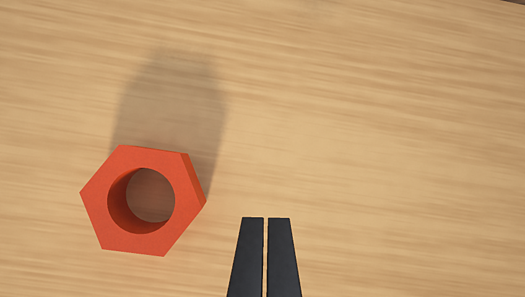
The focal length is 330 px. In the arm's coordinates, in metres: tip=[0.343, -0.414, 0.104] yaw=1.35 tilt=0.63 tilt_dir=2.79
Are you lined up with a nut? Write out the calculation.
Nut: at (116, 210)
Going straight down, the gripper lands at: (254, 208)
Gap right in the image ~ -0.054 m
Gap up in the image ~ 0.001 m
Image right, in the arm's axes = (cos(yaw), sin(yaw)) = (cos(1.35), sin(1.35)) = (0.219, 0.976)
Image up, in the arm's axes = (-sin(yaw), cos(yaw)) = (-0.976, 0.219)
Move = gap right * image right + gap up * image up = -0.054 * (0.219, 0.976) + 0.001 * (-0.976, 0.219) = (-0.013, -0.052) m
Target = tip + move = (0.343, -0.414) + (-0.013, -0.052) = (0.330, -0.466) m
Distance to move = sqrt((-0.013)**2 + (-0.052)**2) = 0.054 m
Lined up (within 0.02 m)? 0.054 >= 0.02, so no
